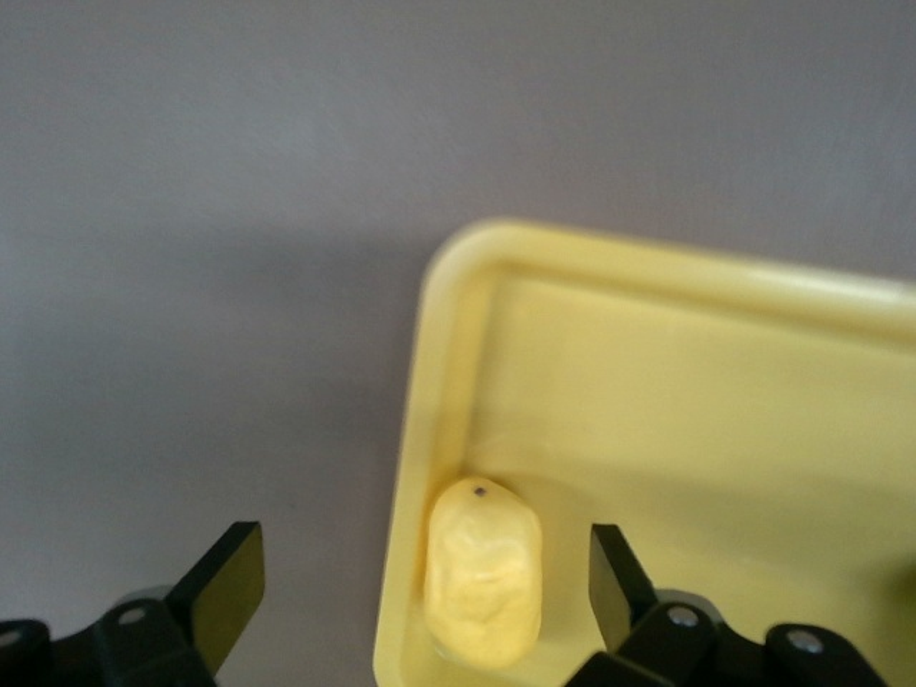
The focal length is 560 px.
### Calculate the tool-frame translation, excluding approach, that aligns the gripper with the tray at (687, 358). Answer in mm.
114 millimeters right, 50 millimeters up

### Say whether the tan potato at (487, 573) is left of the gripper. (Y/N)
N

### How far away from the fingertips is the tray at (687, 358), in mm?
roughly 157 millimeters

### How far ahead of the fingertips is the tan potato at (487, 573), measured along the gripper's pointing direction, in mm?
roughly 86 millimeters

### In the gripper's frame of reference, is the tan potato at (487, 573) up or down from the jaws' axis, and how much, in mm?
48 millimeters down

